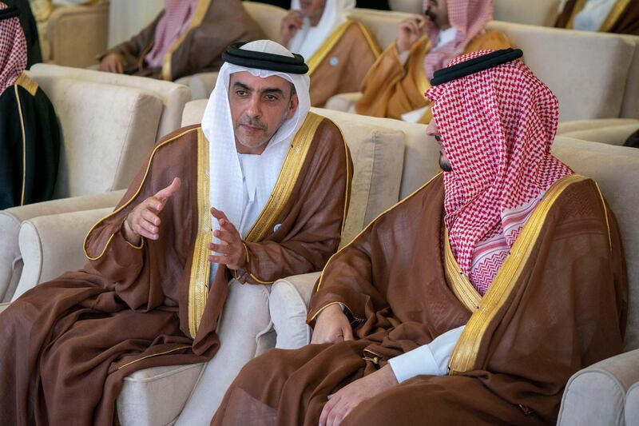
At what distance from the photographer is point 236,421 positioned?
2.25 metres

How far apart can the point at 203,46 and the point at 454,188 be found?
3464mm

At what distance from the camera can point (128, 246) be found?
2686 mm

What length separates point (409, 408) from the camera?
2037 mm

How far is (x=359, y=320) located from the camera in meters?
2.62

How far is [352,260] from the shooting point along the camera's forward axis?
275 cm

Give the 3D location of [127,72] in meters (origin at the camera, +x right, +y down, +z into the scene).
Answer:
(-1.26, -0.92, 5.94)

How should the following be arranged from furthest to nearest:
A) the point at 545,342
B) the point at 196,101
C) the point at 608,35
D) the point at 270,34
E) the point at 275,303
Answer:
the point at 270,34 > the point at 608,35 > the point at 196,101 > the point at 275,303 > the point at 545,342

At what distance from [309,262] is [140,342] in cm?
57

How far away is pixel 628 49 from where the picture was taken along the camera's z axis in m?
4.32

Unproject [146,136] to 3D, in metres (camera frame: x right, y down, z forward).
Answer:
(-0.72, -0.32, 3.76)

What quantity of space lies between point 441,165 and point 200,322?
86cm

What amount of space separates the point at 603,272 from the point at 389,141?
1119mm

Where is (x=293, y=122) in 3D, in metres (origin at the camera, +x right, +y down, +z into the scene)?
(-0.08, -0.29, 2.88)

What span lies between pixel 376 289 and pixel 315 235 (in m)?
0.28

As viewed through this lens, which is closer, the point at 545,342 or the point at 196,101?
the point at 545,342

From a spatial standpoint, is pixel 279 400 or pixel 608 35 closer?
pixel 279 400

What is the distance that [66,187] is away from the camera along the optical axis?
12.7ft

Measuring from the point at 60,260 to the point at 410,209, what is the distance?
1.23 metres

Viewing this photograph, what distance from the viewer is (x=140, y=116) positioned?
3.71m

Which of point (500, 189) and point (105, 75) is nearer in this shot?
point (500, 189)

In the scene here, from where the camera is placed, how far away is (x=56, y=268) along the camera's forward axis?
3080 mm

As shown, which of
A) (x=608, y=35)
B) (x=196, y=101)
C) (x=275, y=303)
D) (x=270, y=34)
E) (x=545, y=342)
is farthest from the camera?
(x=270, y=34)
